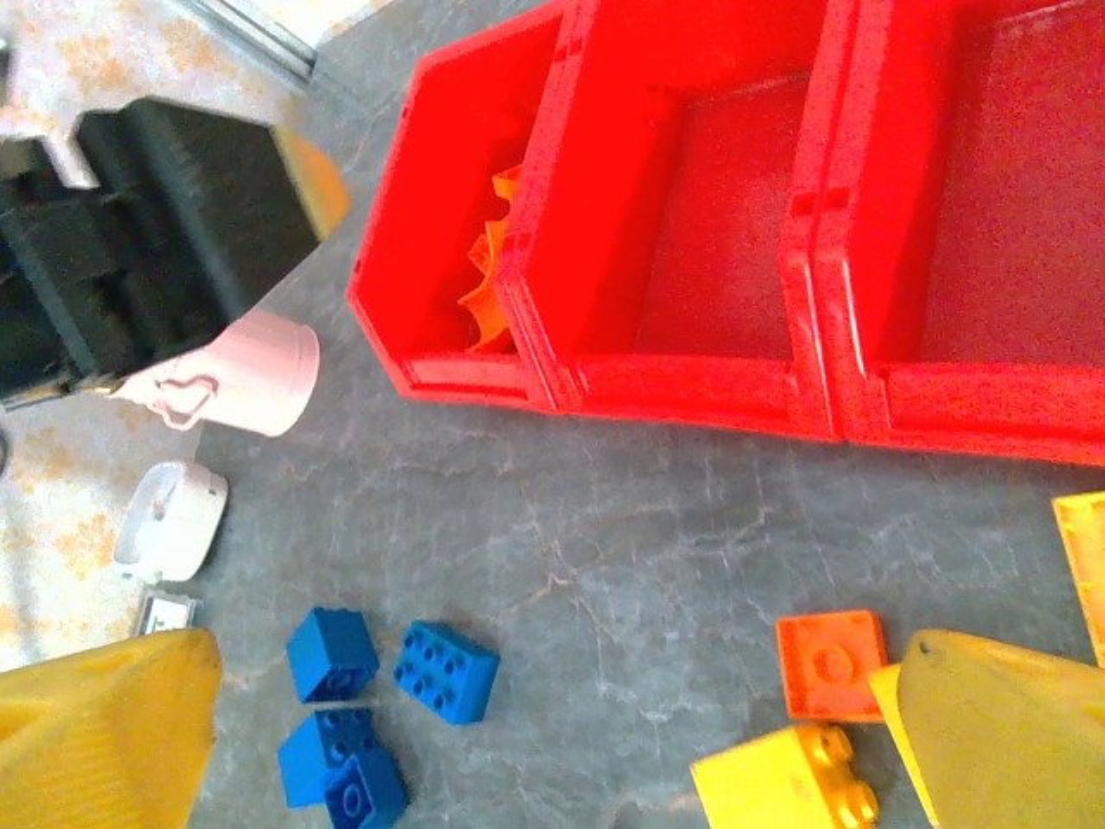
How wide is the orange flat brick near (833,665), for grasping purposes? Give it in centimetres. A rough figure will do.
about 3 cm
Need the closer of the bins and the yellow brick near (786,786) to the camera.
the yellow brick
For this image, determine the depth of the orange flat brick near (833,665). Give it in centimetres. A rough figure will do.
about 22 cm
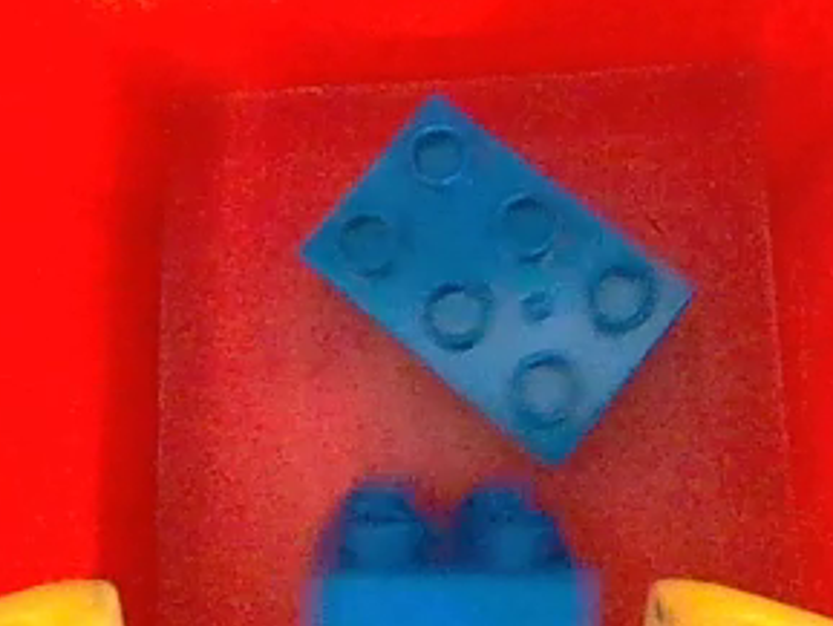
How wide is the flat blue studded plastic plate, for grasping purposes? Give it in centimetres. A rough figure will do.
about 3 cm
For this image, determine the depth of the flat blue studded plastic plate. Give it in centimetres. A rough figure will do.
about 15 cm
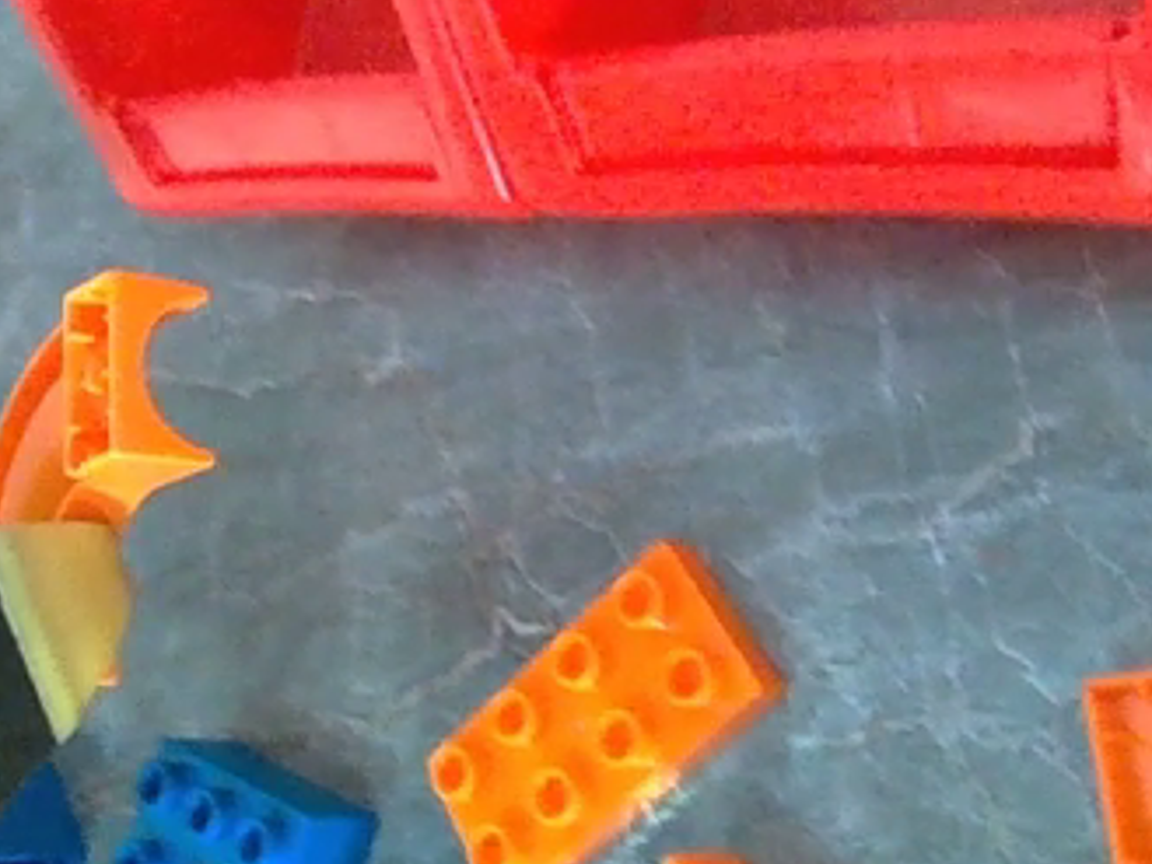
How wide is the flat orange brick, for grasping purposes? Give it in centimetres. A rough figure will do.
about 3 cm
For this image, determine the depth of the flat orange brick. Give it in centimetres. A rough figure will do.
about 22 cm
